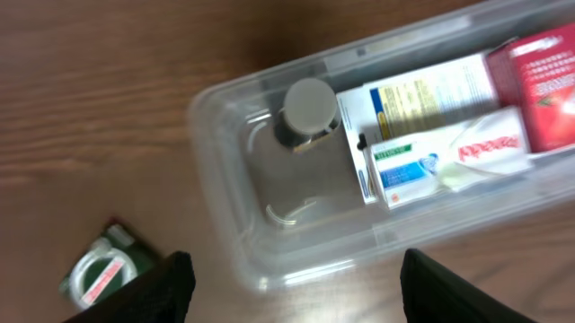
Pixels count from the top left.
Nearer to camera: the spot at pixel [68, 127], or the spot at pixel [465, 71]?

Going with the spot at pixel [465, 71].

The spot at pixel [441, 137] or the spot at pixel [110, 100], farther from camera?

The spot at pixel [110, 100] is the more distant one.

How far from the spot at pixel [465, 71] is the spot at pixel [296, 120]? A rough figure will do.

Close to 17 cm.

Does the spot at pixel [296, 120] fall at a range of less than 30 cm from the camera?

Yes

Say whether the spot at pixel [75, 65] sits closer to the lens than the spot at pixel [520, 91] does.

No

